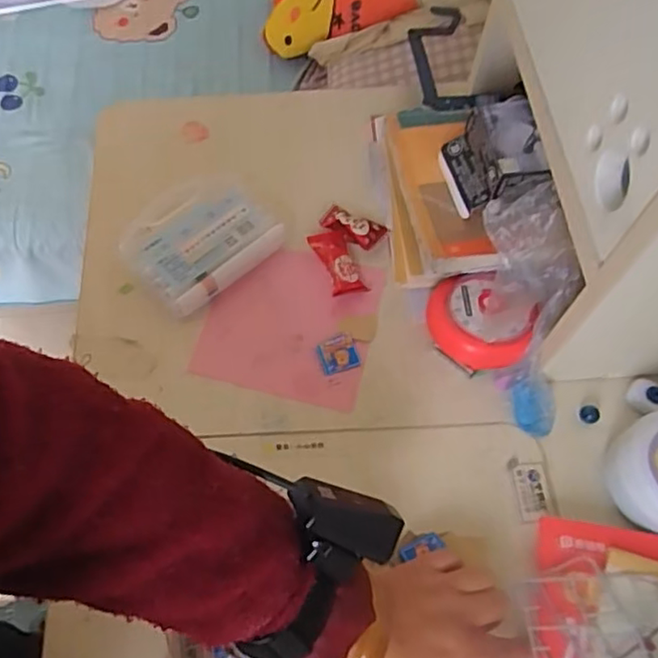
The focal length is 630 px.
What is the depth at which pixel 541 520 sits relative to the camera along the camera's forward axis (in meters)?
0.50

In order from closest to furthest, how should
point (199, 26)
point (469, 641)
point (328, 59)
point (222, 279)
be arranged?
point (469, 641) < point (222, 279) < point (328, 59) < point (199, 26)

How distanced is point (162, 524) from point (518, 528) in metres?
0.32

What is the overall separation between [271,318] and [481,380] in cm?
19.3

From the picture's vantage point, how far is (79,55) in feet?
3.71

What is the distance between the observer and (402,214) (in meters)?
0.59

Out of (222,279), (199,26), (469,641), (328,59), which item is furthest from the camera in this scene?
(199,26)

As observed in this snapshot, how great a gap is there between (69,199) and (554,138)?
0.77 meters

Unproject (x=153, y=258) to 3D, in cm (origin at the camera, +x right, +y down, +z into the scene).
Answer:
(-16.2, -6.5, 57.1)

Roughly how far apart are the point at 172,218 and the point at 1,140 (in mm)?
636

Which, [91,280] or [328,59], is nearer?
[91,280]

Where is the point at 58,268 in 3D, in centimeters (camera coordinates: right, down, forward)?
(-44.6, -9.9, 100.8)

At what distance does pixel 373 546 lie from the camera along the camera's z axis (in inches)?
14.76

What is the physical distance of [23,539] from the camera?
0.797 feet

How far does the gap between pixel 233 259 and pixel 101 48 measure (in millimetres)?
797

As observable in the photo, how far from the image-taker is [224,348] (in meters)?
0.56

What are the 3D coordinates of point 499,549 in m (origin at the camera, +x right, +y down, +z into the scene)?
(0.129, 0.169, 0.494)

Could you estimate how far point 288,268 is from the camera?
0.60 meters

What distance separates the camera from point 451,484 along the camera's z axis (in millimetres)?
518

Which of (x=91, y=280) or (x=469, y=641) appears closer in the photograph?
(x=469, y=641)

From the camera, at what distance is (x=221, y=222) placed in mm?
595

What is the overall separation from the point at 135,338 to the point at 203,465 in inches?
10.88

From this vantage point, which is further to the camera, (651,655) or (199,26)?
(199,26)
